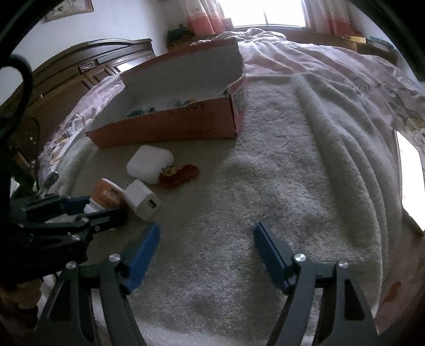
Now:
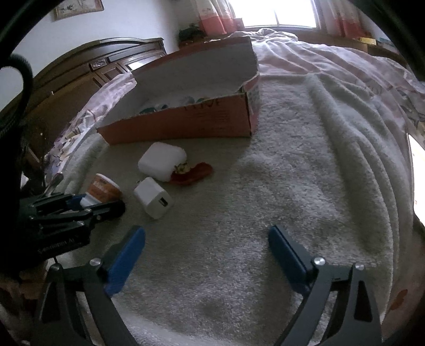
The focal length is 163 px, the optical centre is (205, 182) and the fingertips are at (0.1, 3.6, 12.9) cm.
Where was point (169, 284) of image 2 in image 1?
[160, 284]
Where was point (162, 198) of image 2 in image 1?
[151, 200]
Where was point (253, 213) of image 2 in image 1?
[238, 212]
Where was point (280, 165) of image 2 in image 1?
[264, 165]
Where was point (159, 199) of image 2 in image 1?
[147, 201]
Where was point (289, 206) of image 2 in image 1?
[274, 204]
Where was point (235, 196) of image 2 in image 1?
[221, 196]
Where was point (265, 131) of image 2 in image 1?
[250, 132]
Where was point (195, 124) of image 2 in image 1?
[181, 127]
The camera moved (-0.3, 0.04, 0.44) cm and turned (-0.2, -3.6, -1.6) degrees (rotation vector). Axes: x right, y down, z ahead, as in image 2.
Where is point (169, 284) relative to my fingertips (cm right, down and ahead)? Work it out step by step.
Same point in image 1: (160, 284)
Lens distortion: too large to triangulate
Depth by eye ≈ 11.0 cm
Right of the camera ≈ -2.9 cm
Down from the camera ≈ 8.2 cm
Offset = (right, down, depth) − fingertips = (-2.9, 8.2, 11.0) − (0.1, 3.6, 12.9) = (-3.0, 4.6, -1.9) cm
Between the fingers? no
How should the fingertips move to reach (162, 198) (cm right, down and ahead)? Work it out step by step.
Same point in image 1: (151, 200)
Lens distortion: small
Corrected for the turn = (151, 200) rotated by (0.2, 3.6, 1.6) degrees = (162, 198)
Parallax in x = 162 − 162 = 0 px, too small to triangulate
Depth by eye ≈ 14.5 cm
Right of the camera = (x − centre x) × depth / focal length = (162 − 205) × 14.5 / 163 = -3.8 cm
Down from the camera = (y − centre y) × depth / focal length = (198 − 182) × 14.5 / 163 = 1.4 cm
Offset = (right, down, depth) − fingertips = (-3.8, 1.4, 14.5) − (0.1, 3.6, 12.9) = (-3.9, -2.2, 1.6) cm
Between the fingers? no
